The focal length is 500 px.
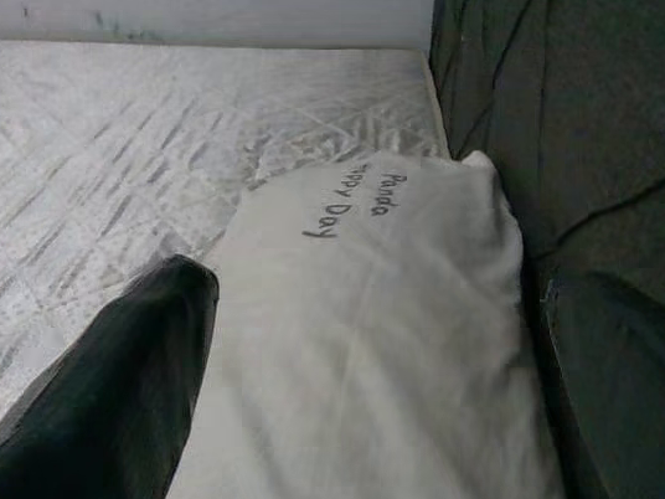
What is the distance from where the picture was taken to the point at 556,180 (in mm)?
401

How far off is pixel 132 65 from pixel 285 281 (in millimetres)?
1035

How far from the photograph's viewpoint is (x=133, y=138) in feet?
3.00

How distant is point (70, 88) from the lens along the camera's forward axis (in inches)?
42.91

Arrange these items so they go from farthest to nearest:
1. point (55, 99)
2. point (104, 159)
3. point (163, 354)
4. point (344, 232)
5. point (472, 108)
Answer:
point (55, 99) > point (104, 159) > point (472, 108) > point (344, 232) > point (163, 354)

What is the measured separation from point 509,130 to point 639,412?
509mm

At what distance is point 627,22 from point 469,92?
1.476 feet

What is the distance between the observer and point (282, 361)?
32.0 cm

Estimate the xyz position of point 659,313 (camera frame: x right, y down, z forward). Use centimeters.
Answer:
(5.0, 1.0, 7.6)

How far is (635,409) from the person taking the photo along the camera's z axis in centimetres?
7.3

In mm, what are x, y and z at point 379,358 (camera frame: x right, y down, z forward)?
(29, 68, 316)

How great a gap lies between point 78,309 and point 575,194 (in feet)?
1.75

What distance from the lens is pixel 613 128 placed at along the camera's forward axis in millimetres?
314

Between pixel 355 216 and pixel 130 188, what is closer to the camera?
pixel 355 216

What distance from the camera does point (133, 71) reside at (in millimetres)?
1164

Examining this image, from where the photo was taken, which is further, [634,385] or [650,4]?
[650,4]

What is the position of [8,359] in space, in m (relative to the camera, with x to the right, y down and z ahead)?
(-0.342, 0.116, 0.536)

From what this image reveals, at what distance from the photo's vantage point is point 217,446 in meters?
0.28

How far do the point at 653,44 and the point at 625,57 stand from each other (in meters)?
0.03

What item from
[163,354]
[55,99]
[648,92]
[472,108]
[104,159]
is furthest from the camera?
[55,99]

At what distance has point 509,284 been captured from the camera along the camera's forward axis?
404mm

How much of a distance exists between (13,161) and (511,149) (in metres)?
0.79

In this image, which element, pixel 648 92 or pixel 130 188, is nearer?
pixel 648 92
